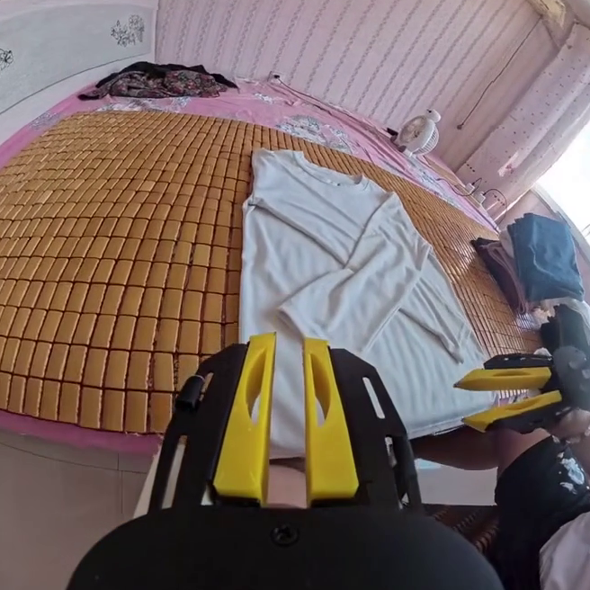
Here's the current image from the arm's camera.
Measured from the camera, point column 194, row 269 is 292 millimetres away.
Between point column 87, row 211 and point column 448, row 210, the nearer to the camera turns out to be point column 87, row 211.
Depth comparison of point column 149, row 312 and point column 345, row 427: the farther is point column 149, row 312.
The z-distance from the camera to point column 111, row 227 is 287 millimetres.
